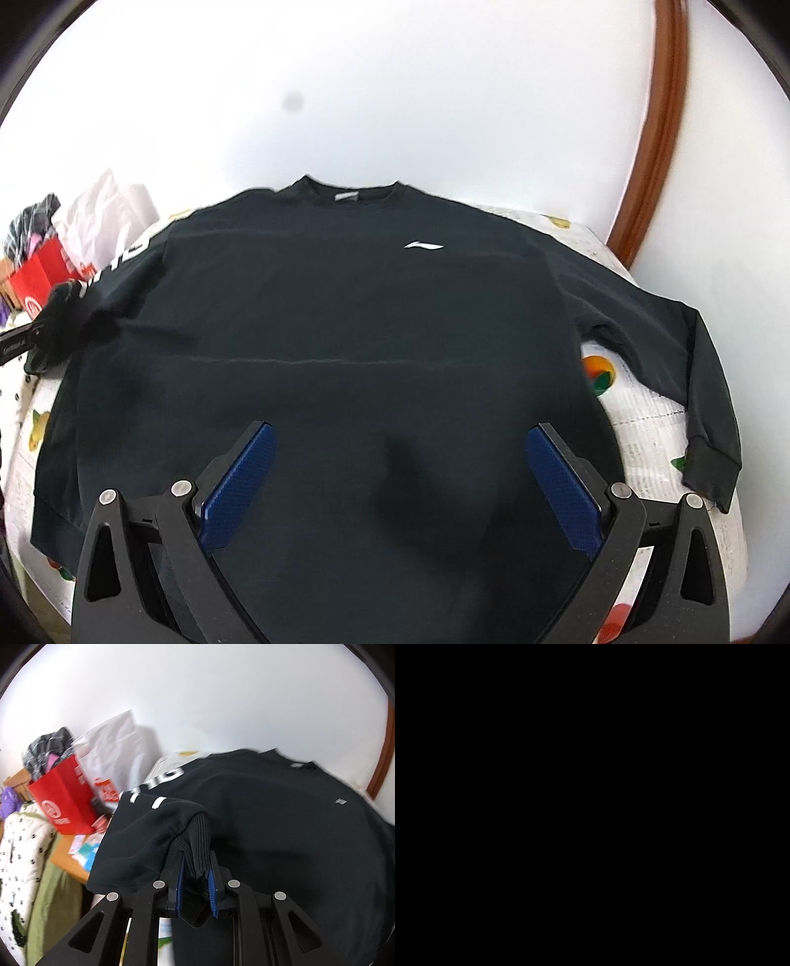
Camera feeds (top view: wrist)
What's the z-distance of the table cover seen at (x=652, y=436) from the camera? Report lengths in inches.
Roughly 8.4 in.

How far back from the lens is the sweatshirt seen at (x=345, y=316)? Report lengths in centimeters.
It's 25.2 cm away.

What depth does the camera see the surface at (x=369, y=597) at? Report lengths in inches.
Approximately 4.3 in.

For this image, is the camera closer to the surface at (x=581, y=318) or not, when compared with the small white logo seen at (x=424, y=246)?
Yes

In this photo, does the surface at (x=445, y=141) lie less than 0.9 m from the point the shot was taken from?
Yes

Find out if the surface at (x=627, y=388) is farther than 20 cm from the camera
Yes

